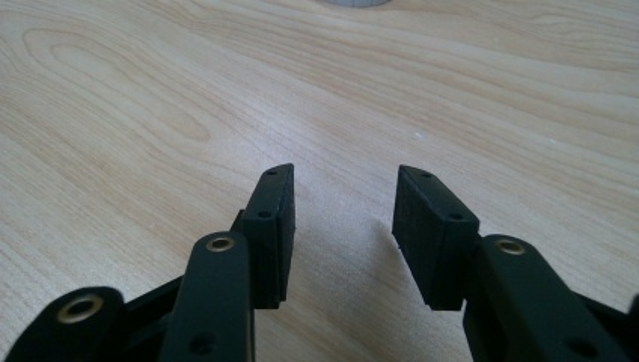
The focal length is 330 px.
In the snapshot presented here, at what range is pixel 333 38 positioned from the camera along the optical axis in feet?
0.540

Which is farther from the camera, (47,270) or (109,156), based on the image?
(109,156)

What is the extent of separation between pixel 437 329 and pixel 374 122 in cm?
8.1

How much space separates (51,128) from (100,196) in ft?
0.146

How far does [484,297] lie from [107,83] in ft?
0.557

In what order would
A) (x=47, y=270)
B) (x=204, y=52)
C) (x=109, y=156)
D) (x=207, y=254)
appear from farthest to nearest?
(x=204, y=52) > (x=109, y=156) > (x=47, y=270) > (x=207, y=254)

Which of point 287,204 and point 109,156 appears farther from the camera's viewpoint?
point 109,156

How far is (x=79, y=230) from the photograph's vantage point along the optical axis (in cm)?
11.5

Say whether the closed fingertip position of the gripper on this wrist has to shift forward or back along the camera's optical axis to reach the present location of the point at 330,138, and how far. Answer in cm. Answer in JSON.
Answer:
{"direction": "forward", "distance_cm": 2.2}

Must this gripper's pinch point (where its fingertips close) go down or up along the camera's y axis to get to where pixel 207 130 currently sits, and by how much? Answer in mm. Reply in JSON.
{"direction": "up", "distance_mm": 27}

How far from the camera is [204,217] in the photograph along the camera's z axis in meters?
0.117

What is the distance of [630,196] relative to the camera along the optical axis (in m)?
0.121

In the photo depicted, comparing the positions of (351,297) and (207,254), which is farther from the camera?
(351,297)

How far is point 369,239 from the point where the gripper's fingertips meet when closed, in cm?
1.6

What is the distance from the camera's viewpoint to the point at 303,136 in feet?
0.443

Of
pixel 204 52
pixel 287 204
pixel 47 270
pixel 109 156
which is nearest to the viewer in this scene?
pixel 287 204

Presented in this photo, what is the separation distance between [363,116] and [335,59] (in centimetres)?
3.7

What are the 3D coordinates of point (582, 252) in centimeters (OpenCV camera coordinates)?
(9.0, 2.5, 11.1)

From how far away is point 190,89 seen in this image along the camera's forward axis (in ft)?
0.485

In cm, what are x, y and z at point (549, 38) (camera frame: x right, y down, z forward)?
(11.7, -7.2, 16.5)

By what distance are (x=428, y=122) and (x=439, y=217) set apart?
0.257ft

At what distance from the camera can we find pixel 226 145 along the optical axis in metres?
0.133

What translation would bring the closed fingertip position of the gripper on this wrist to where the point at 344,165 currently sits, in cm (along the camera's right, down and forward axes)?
(0.1, -1.3, 1.6)

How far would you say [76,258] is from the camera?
0.361ft

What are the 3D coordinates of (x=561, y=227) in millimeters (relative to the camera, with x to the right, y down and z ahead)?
(86, 17, 116)

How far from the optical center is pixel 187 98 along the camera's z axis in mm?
145

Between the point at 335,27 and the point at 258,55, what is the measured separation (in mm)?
43
